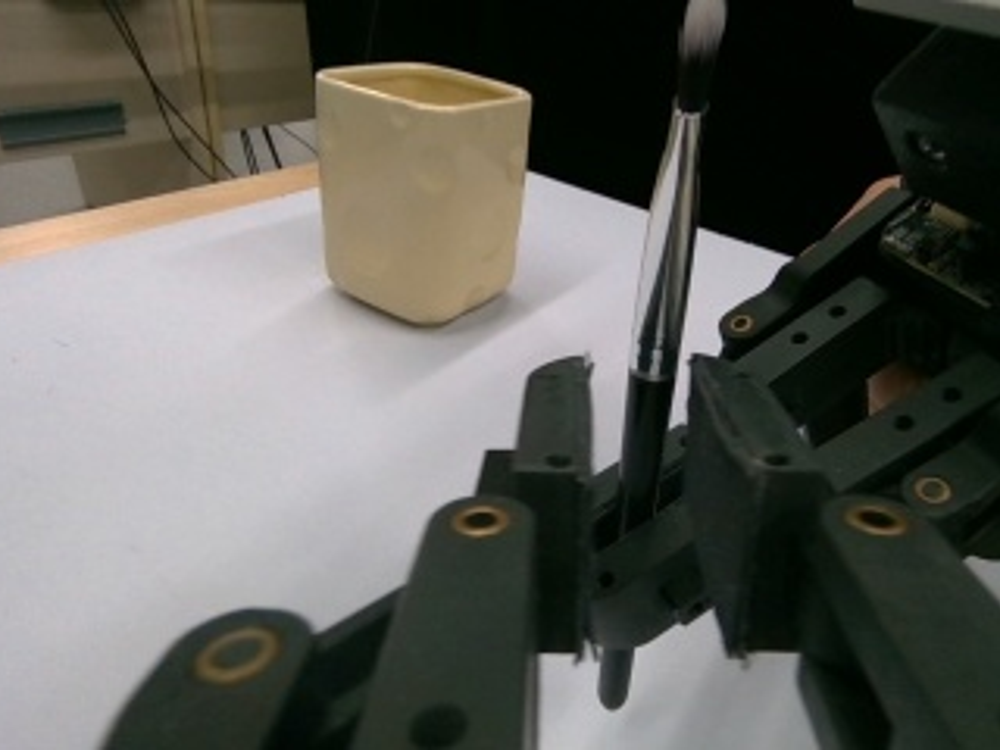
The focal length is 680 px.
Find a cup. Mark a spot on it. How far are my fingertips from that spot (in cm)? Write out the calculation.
Where the fingertips would meet: pixel (627, 420), depth ~ 11.4 cm
Cup: pixel (423, 123), depth ~ 28.2 cm
Ahead = object depth - fingertip depth = 28.2 - 11.4 = 16.8 cm
Right of the fingertips ~ -7.1 cm
Down from the fingertips ~ -11.3 cm
Straight-line distance = sqrt(ahead**2 + right**2 + down**2) = sqrt(16.8**2 + (-7.1)**2 + (-11.3)**2) = 21.5 cm
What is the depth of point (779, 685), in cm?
19.9
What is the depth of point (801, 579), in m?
0.076
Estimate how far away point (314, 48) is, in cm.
135.6
